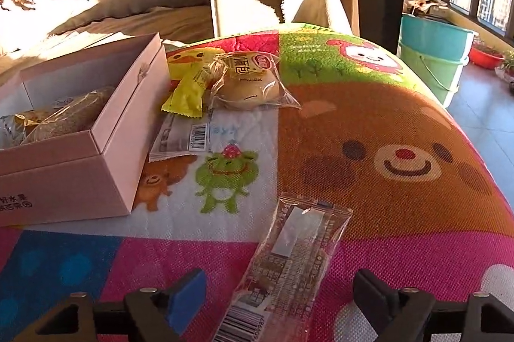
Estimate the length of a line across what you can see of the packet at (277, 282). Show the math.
Real size: about 3.9 cm
Edges: (246, 272), (315, 296)
Apparent size = sqrt((315 - 246)^2 + (296 - 272)^2) = 73 px
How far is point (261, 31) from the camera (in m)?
0.47
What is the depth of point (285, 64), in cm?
36.1
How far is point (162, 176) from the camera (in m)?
0.23
